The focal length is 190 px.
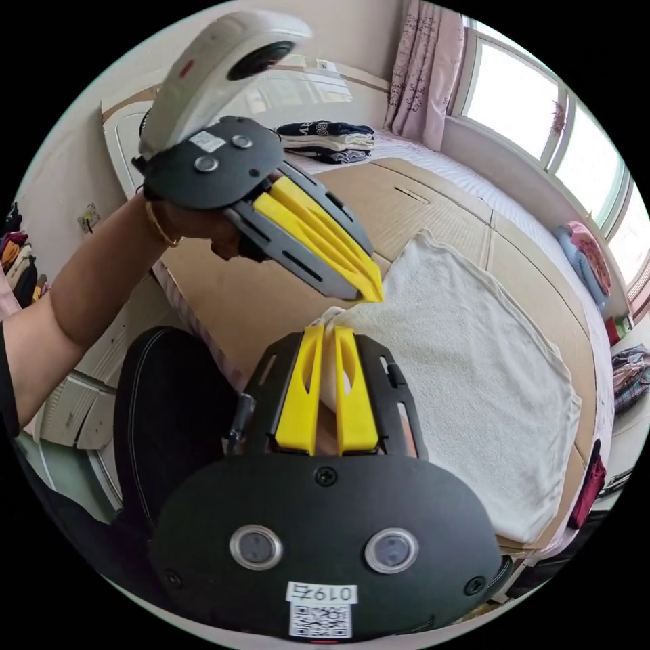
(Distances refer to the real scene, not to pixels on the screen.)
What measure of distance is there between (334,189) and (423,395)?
0.585 metres

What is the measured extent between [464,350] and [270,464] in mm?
324

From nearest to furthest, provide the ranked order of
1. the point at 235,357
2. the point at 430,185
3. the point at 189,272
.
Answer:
the point at 235,357, the point at 189,272, the point at 430,185

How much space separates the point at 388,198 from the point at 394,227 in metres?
0.185

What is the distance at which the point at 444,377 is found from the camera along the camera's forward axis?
24.3 centimetres

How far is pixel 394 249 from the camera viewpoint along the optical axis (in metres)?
0.371

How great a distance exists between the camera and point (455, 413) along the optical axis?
223 millimetres

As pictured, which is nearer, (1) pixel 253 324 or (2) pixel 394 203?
(1) pixel 253 324

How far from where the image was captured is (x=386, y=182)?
0.570m

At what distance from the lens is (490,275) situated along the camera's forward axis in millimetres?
332

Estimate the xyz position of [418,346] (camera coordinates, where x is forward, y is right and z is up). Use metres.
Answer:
(0.256, 0.134, -0.025)

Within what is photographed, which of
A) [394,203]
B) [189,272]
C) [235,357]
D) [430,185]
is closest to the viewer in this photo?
[235,357]

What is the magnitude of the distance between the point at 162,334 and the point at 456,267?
24.38 inches

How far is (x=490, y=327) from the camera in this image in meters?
0.285

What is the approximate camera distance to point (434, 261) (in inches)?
13.47

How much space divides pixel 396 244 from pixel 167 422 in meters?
0.555

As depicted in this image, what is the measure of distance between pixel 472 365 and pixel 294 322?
0.296 meters

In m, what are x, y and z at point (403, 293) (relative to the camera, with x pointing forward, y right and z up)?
(0.290, 0.126, 0.058)

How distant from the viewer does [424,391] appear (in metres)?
0.233

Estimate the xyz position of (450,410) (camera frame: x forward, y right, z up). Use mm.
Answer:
(225, 181, -119)

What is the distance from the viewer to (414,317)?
0.897ft

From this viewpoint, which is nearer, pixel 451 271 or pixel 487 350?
pixel 487 350
